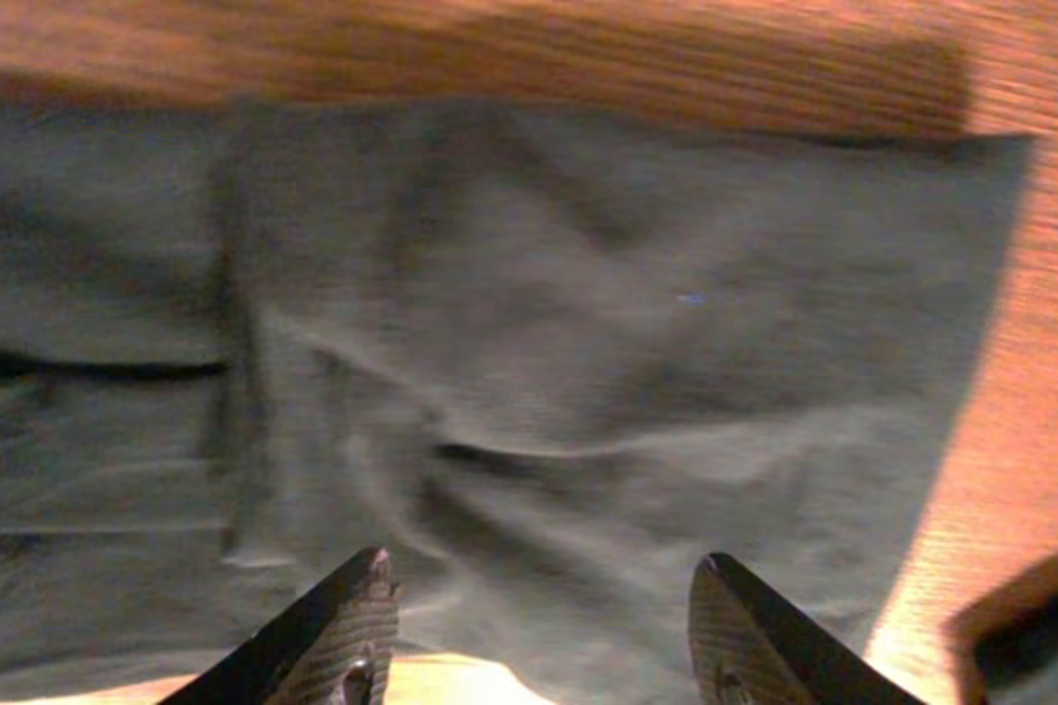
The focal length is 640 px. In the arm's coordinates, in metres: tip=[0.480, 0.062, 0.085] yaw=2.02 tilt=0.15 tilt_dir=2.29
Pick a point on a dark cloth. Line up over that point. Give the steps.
Dark cloth: at (553, 345)
Spot straight below the gripper: (502, 390)
Gap right in the image ≈ 0.013 m
Gap up in the image ≈ 0.011 m
Image right, in the arm's axes = (cos(yaw), sin(yaw)) = (cos(2.02), sin(2.02)) = (-0.434, 0.901)
Image up, in the arm's axes = (-sin(yaw), cos(yaw)) = (-0.901, -0.434)
Move = gap right * image right + gap up * image up = 0.013 * (-0.434, 0.901) + 0.011 * (-0.901, -0.434) = (-0.016, 0.007) m
Target = tip + move = (0.480, 0.062) + (-0.016, 0.007) = (0.464, 0.069) m
Distance to move = sqrt((-0.016)^2 + 0.007^2) = 0.017 m
Lined up to begin with (within 0.02 m)? 0.017 < 0.02, so yes
